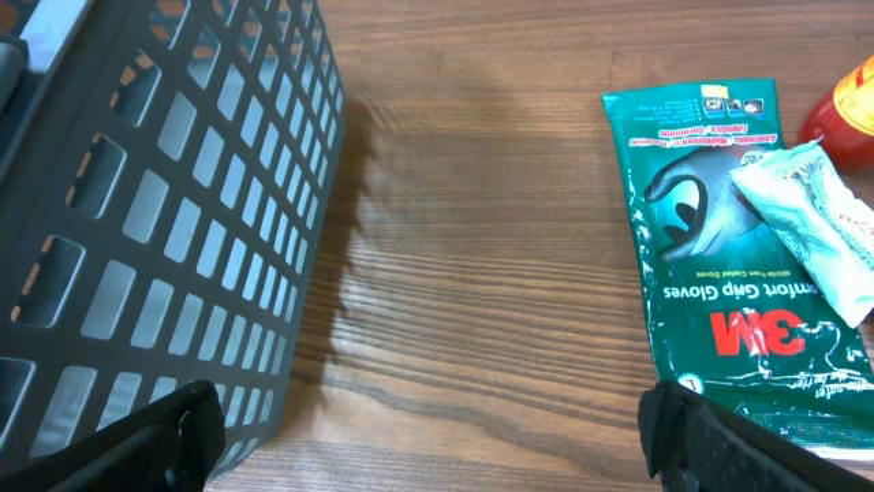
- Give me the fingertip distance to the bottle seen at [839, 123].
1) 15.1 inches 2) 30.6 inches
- 1
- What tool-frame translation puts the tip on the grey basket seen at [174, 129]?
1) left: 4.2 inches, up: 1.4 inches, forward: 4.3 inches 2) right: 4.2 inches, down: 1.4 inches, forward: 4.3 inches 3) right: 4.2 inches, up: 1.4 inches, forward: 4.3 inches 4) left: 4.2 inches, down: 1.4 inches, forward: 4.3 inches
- 1
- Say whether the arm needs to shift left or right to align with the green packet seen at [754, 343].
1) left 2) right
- 2
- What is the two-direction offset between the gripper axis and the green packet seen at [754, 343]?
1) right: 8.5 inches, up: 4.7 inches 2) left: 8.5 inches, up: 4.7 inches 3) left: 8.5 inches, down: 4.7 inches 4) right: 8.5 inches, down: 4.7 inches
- 4
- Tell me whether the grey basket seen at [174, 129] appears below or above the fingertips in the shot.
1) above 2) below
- 1
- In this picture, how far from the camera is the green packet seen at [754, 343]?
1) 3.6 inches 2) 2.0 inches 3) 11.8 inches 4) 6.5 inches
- 3
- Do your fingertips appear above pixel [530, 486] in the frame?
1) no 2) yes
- 2
